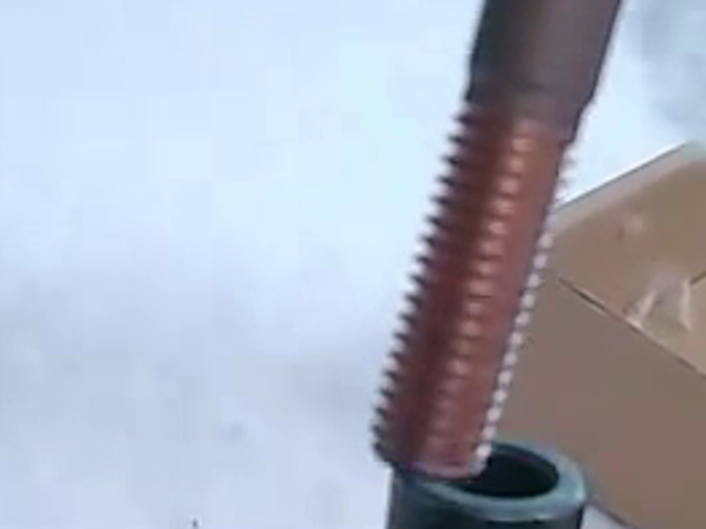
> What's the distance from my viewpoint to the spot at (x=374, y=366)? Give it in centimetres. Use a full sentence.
The z-distance from the camera to the spot at (x=374, y=366) is 26.3 centimetres.
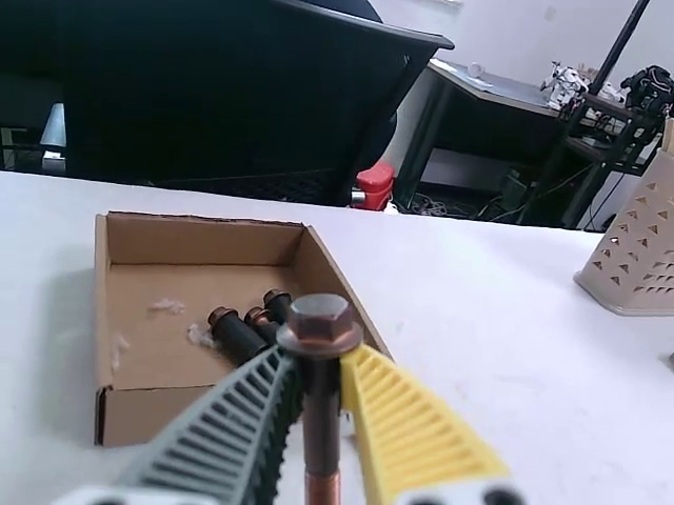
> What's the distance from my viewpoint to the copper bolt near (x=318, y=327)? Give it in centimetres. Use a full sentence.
The z-distance from the camera to the copper bolt near (x=318, y=327) is 12.1 centimetres.
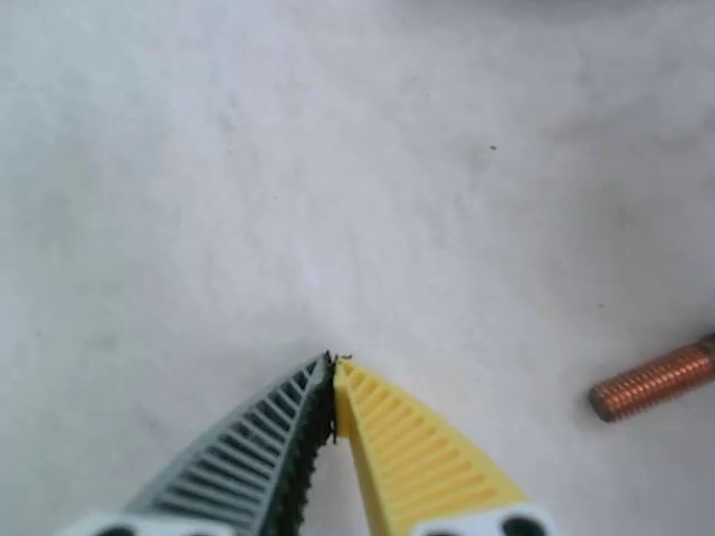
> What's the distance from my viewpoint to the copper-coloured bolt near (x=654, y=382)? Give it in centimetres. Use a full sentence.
The z-distance from the camera to the copper-coloured bolt near (x=654, y=382) is 13.1 centimetres.
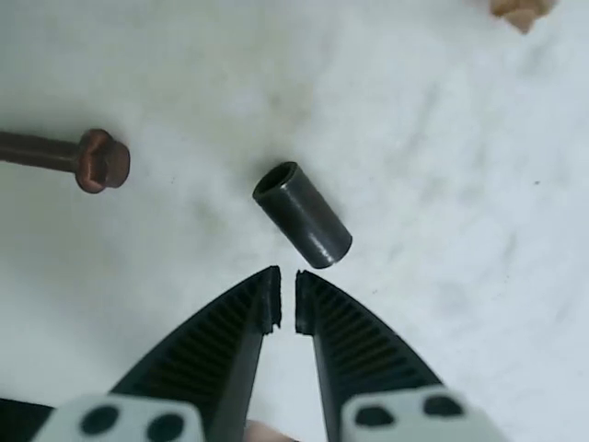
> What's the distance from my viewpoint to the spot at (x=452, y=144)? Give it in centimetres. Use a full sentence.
The z-distance from the camera to the spot at (x=452, y=144) is 13.2 centimetres.
